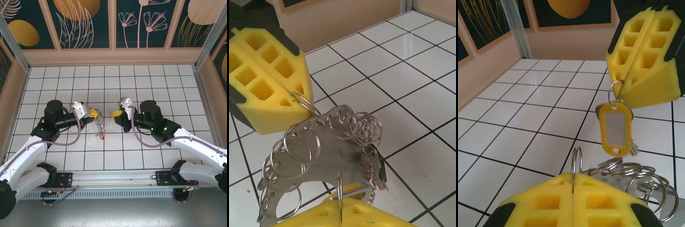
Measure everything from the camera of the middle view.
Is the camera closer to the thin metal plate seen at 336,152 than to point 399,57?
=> yes
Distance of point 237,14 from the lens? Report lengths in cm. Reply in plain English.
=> Point 237,14 appears at a camera distance of 14.3 cm.
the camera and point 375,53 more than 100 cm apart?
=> no
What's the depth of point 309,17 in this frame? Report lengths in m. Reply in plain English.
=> The distance from the camera to point 309,17 is 0.676 m.
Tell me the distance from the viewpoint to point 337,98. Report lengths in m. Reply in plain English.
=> The z-distance from the camera to point 337,98 is 0.509 m.
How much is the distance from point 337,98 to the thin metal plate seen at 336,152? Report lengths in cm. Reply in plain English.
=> distance from point 337,98 to the thin metal plate seen at 336,152 is roughly 37.0 cm
